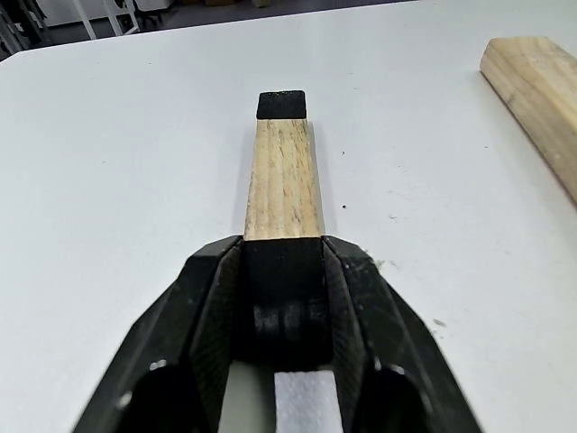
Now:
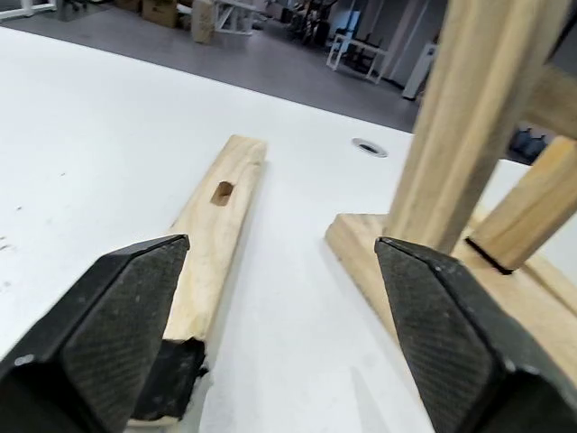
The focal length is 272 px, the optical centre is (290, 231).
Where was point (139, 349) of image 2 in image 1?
on the gripper
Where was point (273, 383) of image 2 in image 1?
out of view
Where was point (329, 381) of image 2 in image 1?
out of view
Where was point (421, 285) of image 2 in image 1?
on the gripper
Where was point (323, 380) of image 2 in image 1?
out of view
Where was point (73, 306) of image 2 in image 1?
on the gripper
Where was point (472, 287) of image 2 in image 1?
on the gripper
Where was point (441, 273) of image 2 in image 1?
on the gripper
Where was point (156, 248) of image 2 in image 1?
on the gripper
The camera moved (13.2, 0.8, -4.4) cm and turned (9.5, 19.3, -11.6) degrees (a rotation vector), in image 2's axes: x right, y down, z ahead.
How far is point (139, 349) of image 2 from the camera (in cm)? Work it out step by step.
Match in image 1: it moves with the camera, so can't triangulate
Estimated depth: about 6.9 cm
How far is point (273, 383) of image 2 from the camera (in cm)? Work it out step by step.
Match in image 1: out of view, so can't triangulate
Estimated depth: about 12.7 cm
